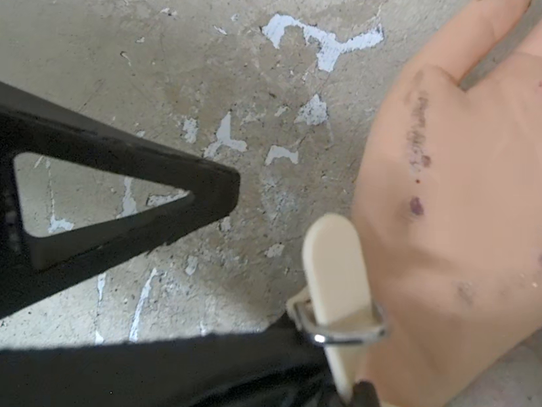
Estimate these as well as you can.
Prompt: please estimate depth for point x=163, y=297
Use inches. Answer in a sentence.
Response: From the lens, point x=163, y=297 is about 8.2 in away.

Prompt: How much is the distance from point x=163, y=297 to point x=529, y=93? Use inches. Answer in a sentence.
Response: The direct distance between point x=163, y=297 and point x=529, y=93 works out to 6.6 in.

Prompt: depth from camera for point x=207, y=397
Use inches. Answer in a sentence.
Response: Point x=207, y=397 lies at roughly 3.1 in from the camera.

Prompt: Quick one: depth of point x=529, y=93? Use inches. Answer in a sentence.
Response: The depth of point x=529, y=93 is 5.0 in.

